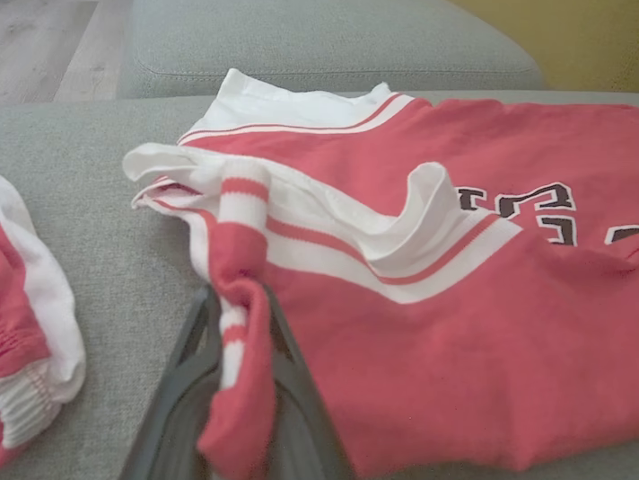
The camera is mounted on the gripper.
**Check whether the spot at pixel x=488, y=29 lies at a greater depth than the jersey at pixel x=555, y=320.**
Yes

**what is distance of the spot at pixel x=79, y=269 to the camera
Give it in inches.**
7.0 inches

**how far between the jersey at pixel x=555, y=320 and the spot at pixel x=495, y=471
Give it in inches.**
2.4 inches

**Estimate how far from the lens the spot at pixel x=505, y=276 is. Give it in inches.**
7.2 inches

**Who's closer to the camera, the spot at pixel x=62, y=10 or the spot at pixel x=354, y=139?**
The spot at pixel x=354, y=139

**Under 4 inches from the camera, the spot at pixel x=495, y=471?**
No

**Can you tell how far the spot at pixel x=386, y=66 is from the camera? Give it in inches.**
22.2 inches

